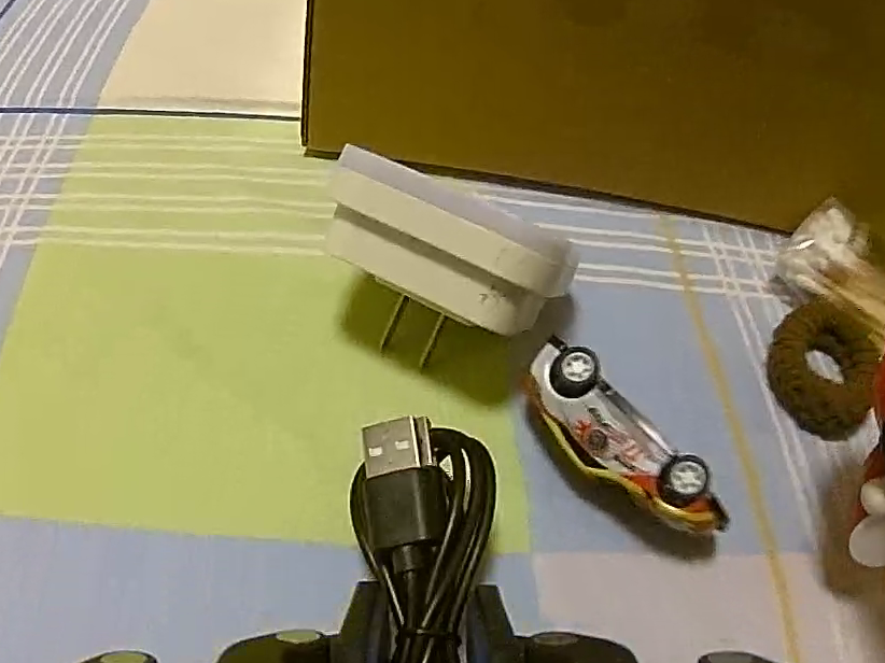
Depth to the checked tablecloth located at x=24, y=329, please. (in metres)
Approx. 0.211 m
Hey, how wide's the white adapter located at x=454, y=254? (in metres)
Approx. 0.029 m
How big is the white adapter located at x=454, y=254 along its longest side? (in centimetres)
Approx. 6.1 cm
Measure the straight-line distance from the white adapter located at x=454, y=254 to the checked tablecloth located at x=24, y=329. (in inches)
Approx. 5.0 in
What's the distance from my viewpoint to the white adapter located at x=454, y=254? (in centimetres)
Approx. 18.4 cm
